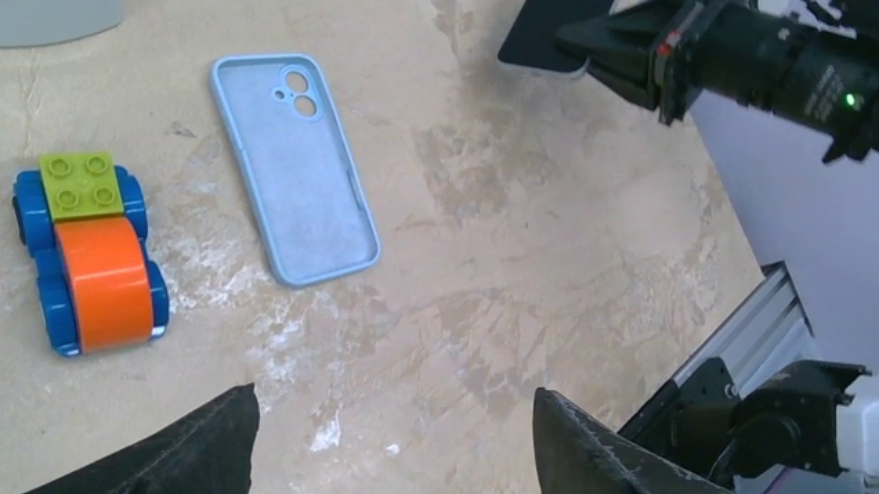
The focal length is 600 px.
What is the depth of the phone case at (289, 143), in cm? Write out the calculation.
True size ≈ 15.4 cm
Opposite edges: (261, 56), (332, 277)
Size in the image = √((332 − 261)² + (277 − 56)²) = 232 px
Distance from the camera = focal length × true size / size in the image = 600 × 15.4 / 232 = 39.8 cm
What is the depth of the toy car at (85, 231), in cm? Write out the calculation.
True size ≈ 9.5 cm
Opposite edges: (65, 154), (115, 347)
Size in the image = √((115 − 65)² + (347 − 154)²) = 199 px
Distance from the camera = focal length × true size / size in the image = 600 × 9.5 / 199 = 28.6 cm
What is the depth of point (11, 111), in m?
0.309
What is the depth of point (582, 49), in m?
0.429
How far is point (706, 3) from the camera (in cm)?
38.4
